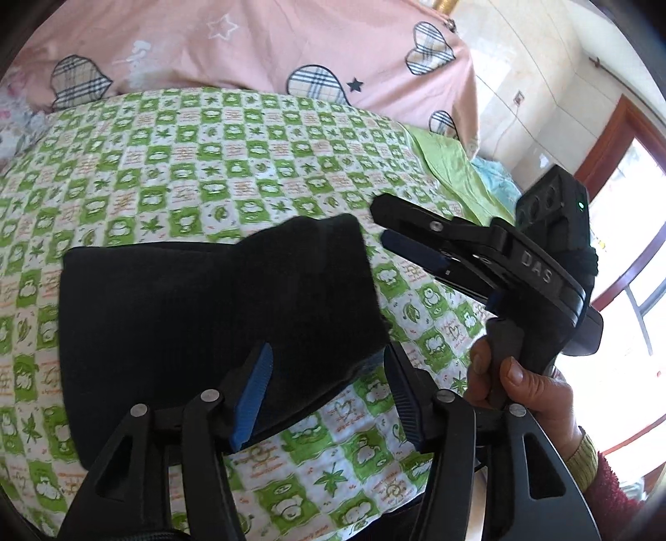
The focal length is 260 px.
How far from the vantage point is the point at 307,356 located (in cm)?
15.1

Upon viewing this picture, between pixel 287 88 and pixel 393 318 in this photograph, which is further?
pixel 287 88

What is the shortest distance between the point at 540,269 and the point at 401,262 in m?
0.23

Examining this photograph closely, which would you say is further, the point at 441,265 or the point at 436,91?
the point at 436,91

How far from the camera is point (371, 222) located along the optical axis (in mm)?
352

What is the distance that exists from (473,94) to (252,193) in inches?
32.97

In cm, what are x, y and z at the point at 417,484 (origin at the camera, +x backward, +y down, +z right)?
(-17.1, 19.0, 8.3)

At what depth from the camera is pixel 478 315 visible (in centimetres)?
30.1

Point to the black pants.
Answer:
[200,316]

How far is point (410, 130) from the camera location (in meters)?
0.60

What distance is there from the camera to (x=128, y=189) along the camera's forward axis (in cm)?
23.2

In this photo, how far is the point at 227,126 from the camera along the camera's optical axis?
1.172ft

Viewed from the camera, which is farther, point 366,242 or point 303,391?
point 366,242

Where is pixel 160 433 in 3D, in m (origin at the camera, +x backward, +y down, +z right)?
(-0.059, 0.050, -0.054)

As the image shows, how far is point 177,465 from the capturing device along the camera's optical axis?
4.71 inches

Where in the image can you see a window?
[633,266]

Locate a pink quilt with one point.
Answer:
(258, 46)

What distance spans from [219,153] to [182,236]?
0.572 ft

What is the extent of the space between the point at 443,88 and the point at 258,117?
614mm

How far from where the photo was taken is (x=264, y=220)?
0.949 feet

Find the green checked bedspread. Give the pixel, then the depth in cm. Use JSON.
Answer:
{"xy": [208, 175], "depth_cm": 30.1}
